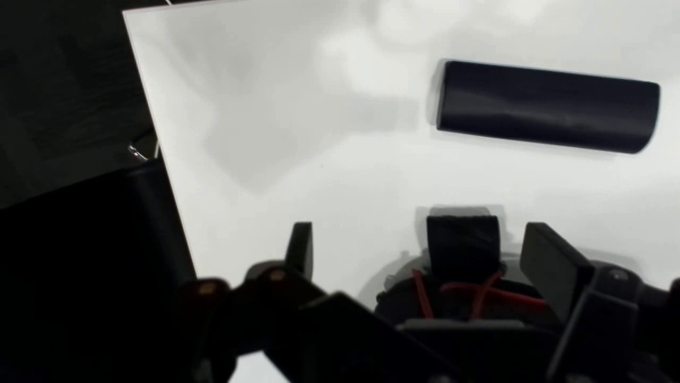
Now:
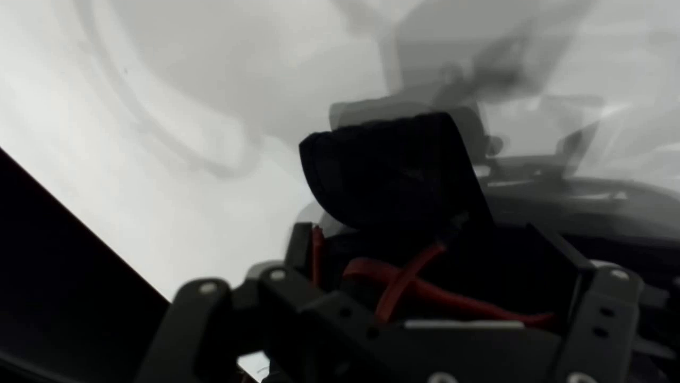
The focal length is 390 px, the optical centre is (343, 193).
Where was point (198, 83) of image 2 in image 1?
[363, 178]
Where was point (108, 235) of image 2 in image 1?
[211, 270]
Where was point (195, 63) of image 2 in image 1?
[367, 169]
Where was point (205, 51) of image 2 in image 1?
[377, 164]
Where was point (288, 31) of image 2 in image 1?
[425, 165]
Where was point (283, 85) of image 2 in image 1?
[411, 188]
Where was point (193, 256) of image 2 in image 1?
hidden
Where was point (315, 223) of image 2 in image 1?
[390, 271]
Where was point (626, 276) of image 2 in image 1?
on the gripper
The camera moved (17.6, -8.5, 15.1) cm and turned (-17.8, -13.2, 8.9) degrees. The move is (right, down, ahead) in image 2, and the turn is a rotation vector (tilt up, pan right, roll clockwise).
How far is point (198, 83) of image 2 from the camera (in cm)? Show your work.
Match in image 1: (363, 178)
Lens distortion: small
Corrected for the turn = (363, 178) rotated by (17.8, 13.2, -8.9) degrees = (448, 37)
Parallax in x = 448 − 198 = 250 px
Pixels from centre = 448 − 343 = 105 px
Depth = (focal length × move right − pixels from centre × move ahead) ÷ parallax = (390 × 17.6 − 105 × 15.1) ÷ 250 = (6864 − 1585.5) ÷ 250 = 5278.5 ÷ 250 = 21.1 cm
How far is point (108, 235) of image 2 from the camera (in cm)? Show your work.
Match in image 1: (211, 270)
Lens distortion: small
Corrected for the turn = (211, 270) rotated by (17.8, 13.2, -8.9) degrees = (311, 158)
Parallax in x = 311 − 108 = 203 px
Pixels from centre = 311 − 343 = -32 px
Depth = (focal length × move right − pixels from centre × move ahead) ÷ parallax = (390 × 17.6 − (-32) × 15.1) ÷ 203 = (6864 − (-483.2)) ÷ 203 = 7347.2 ÷ 203 = 36.2 cm
